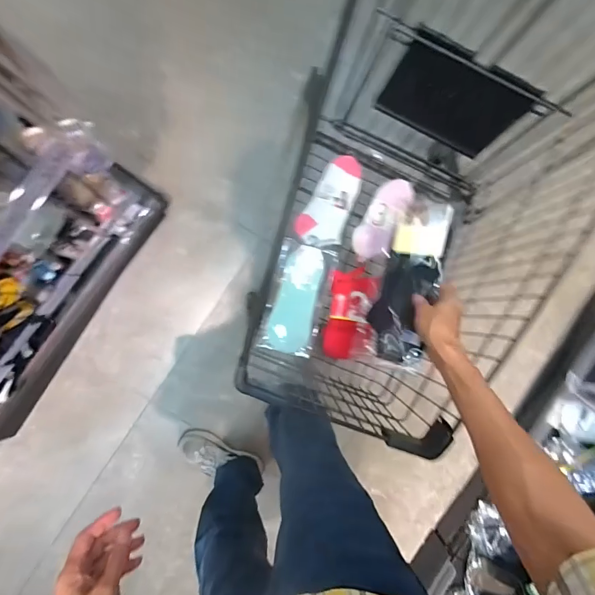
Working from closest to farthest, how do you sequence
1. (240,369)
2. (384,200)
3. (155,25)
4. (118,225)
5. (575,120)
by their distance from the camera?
(240,369)
(575,120)
(384,200)
(118,225)
(155,25)

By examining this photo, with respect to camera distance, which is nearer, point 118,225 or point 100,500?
point 118,225

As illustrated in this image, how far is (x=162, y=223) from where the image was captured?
3.816 ft

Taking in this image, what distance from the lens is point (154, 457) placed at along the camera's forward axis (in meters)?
1.20

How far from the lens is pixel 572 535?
32.1 cm

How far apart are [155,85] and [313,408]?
1125mm

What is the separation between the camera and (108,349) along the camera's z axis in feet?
3.81

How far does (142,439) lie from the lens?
1.18 metres

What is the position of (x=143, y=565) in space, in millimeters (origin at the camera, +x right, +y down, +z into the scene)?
(-478, 834, 1182)

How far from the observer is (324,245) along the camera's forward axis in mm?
767

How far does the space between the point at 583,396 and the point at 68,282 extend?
4.747 ft

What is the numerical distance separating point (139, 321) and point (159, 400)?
25.5 centimetres

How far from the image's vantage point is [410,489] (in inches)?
51.20

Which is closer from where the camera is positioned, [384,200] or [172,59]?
[384,200]

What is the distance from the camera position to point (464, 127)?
0.66 meters

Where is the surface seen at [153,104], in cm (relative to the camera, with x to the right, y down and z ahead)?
(-44.6, -59.8, 117.8)

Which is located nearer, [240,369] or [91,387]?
[240,369]

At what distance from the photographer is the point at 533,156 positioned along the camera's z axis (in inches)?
26.76

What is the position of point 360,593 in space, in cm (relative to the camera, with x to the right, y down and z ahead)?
(7.1, 33.7, 43.2)

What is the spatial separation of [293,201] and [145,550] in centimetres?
116.4

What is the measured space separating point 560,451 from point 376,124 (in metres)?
1.10

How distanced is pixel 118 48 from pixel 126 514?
1.38 metres

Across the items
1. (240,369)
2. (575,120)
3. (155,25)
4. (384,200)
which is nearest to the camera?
(240,369)
